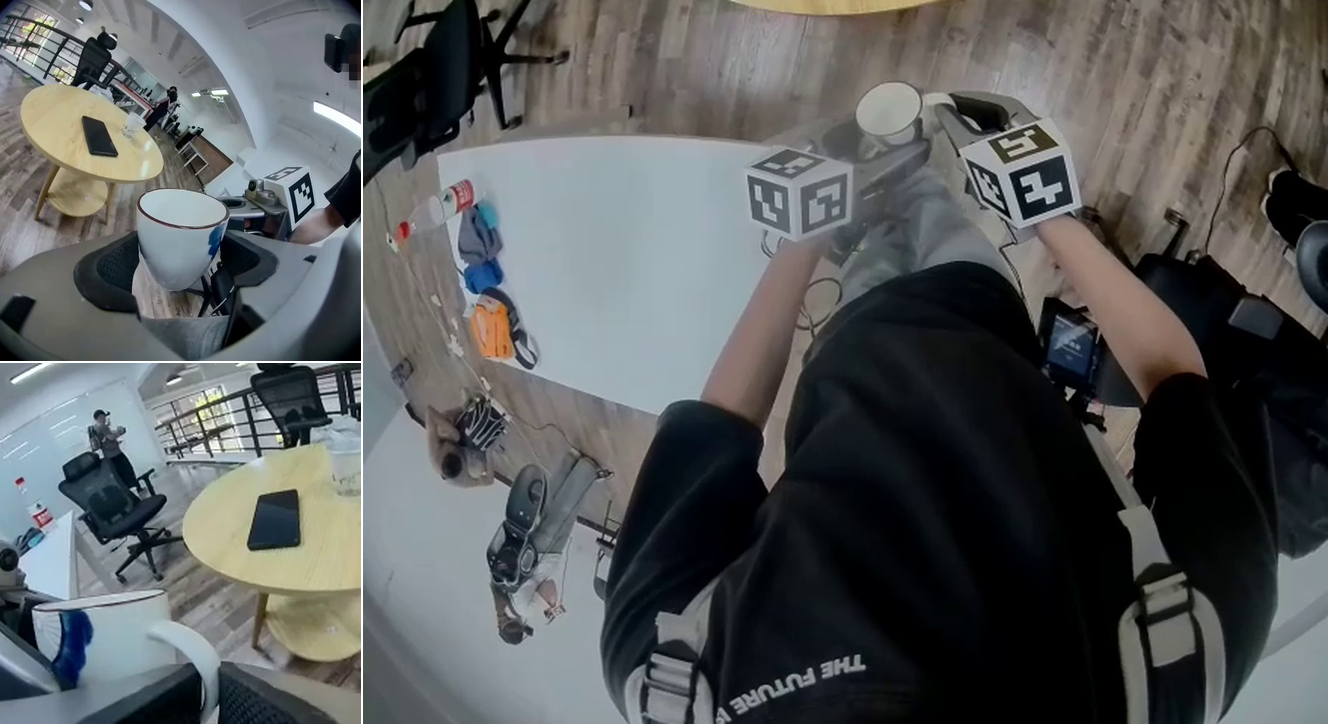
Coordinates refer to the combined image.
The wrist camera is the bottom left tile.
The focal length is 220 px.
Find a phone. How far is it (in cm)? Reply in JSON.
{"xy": [276, 518], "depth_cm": 35.1}
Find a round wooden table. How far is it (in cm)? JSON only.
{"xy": [332, 527], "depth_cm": 29.9}
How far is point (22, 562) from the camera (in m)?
0.607
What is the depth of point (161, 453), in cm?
534.9
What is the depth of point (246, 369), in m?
5.330
